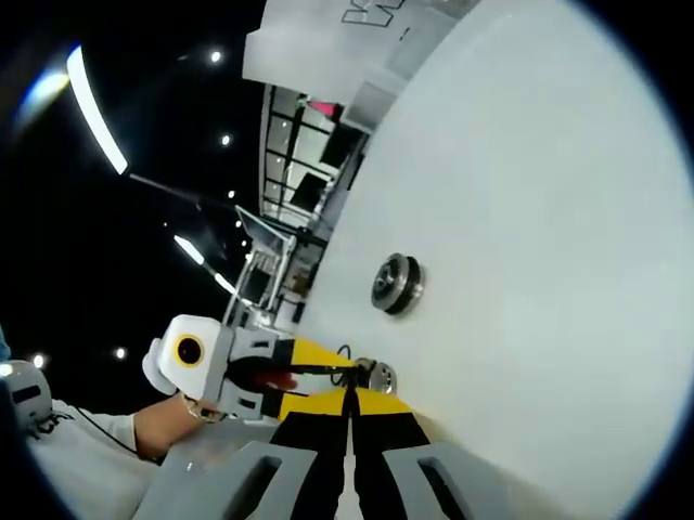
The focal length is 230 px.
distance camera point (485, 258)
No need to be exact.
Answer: 10 cm
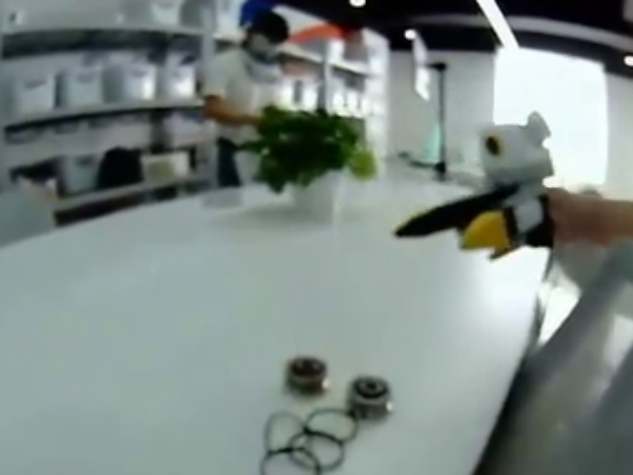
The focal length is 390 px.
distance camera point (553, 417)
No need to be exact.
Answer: 28 cm
